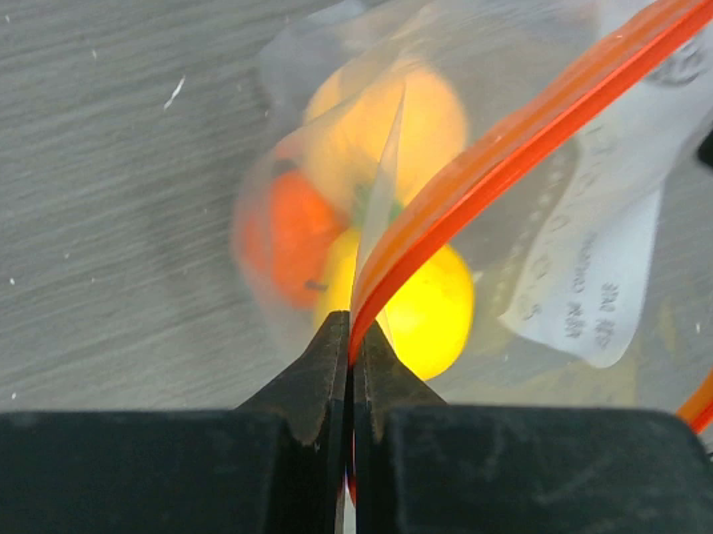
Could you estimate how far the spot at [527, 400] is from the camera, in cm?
around 37.9 centimeters
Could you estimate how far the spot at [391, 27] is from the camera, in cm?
around 35.7 centimeters
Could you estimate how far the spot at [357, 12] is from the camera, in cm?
around 35.9 centimeters
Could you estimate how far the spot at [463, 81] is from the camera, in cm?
around 35.8 centimeters
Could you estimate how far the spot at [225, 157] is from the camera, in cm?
around 34.8 centimeters
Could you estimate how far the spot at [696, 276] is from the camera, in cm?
around 40.0 centimeters
